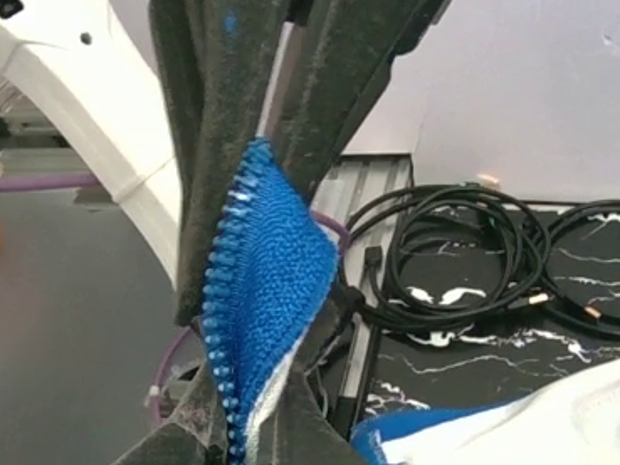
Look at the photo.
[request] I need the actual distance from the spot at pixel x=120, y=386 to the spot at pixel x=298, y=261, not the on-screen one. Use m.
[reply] ~0.495 m
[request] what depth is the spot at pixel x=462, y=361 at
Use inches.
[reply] ~21.0 in
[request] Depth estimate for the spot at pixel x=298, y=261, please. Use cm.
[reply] ~10.8 cm
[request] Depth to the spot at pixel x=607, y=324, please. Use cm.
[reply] ~54.0 cm
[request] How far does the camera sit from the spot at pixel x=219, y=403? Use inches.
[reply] ~4.2 in
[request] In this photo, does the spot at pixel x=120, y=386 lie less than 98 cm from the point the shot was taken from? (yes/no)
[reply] yes
